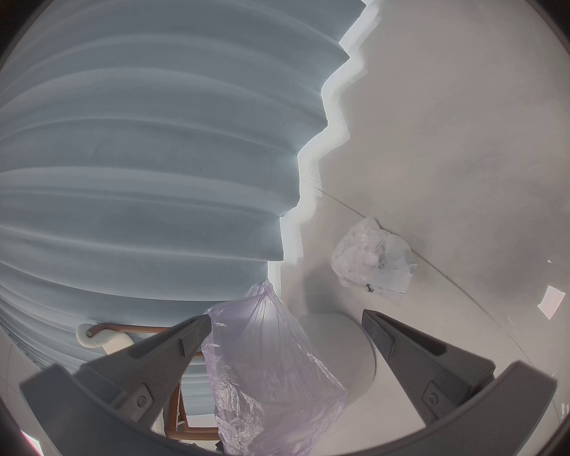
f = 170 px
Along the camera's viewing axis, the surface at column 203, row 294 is 49.4 cm out.
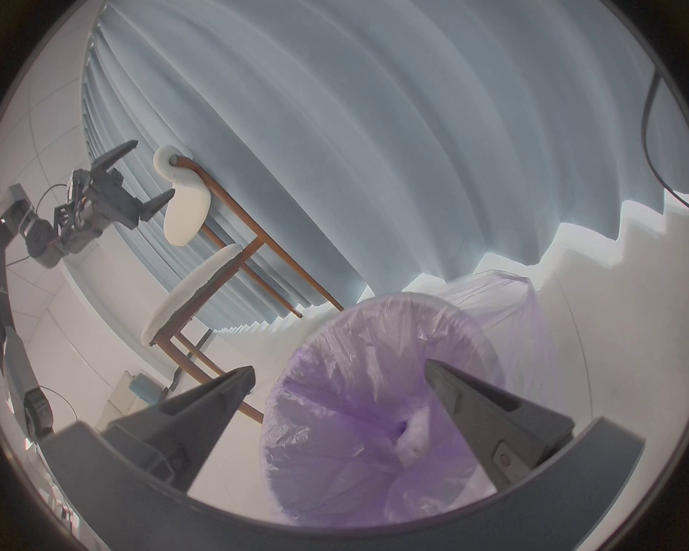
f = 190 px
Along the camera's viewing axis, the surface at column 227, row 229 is 64.0 cm out.
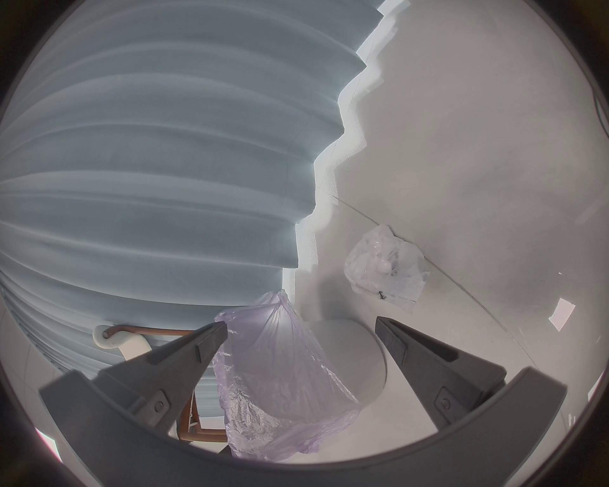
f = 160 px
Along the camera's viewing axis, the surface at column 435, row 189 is 17.7 cm out.
